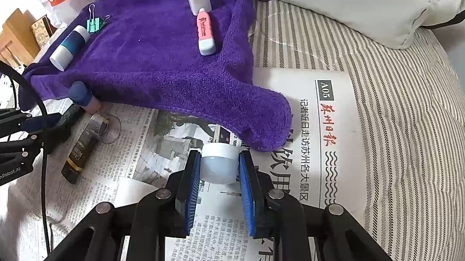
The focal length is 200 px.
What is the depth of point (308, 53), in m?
0.19
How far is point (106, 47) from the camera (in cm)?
24.5
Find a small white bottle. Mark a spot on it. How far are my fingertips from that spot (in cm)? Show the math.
Where the fingertips would meet: pixel (221, 161), depth ≈ 12.9 cm
Small white bottle: pixel (219, 165), depth ≈ 10.8 cm
Forward = object depth - fingertip depth = 10.8 - 12.9 = -2.1 cm
Right of the fingertips ≈ -0.2 cm
Down from the fingertips ≈ -0.3 cm
Distance = sqrt(forward^2 + right^2 + down^2) = sqrt((-2.1)^2 + (-0.2)^2 + (-0.3)^2) = 2.1 cm
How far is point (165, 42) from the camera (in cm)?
22.0
